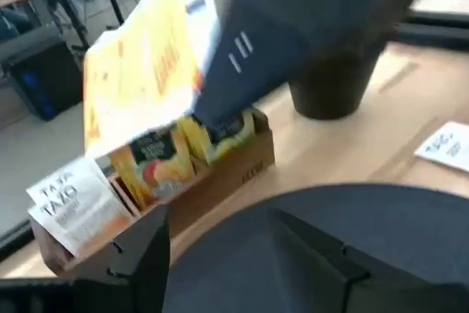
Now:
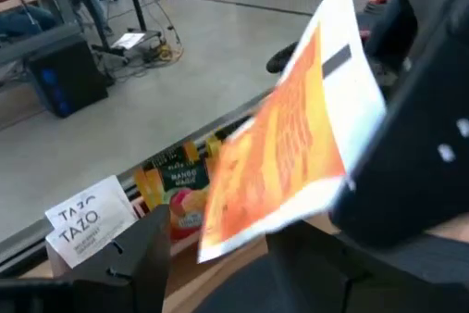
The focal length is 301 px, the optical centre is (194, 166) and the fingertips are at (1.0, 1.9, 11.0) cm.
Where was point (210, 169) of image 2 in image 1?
[176, 140]
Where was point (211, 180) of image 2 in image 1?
[177, 150]
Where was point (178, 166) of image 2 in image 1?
[146, 139]
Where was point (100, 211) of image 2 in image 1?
[79, 187]
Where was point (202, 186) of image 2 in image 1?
[169, 156]
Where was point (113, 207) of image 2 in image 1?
[91, 184]
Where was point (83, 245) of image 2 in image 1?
[65, 218]
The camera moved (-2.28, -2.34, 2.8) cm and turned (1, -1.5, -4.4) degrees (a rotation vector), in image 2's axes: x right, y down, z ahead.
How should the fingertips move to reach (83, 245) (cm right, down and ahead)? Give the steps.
Match in image 1: (65, 218)
Lens distortion: small
With the camera's turn undone = (65, 218) rotated by (-1, 1.5, 4.4) degrees = (70, 213)
Parallax in y = 213 - 245 = -32 px
Pixels from centre = 213 - 166 = 47 px
Depth = (focal length * move down - pixels from centre * move ahead) / parallax = (301 * (-2.34) - 47 * 2.8) / (-32) = (-704.34 - 131.6) / (-32) = -835.94 / (-32) = 26.1 cm
Right of the camera = (x - centre x) * depth / focal length = (83 - 194) * 26.1 / 301 = -9.6 cm
Down from the camera = (y - centre y) * depth / focal length = (245 - 166) * 26.1 / 301 = 6.9 cm
Offset = (right, down, depth) - fingertips = (-9.6, 6.9, 26.1) - (1.0, 1.9, 11.0) = (-10.6, 5.0, 15.1) cm
Is that point where the fingertips would close? no
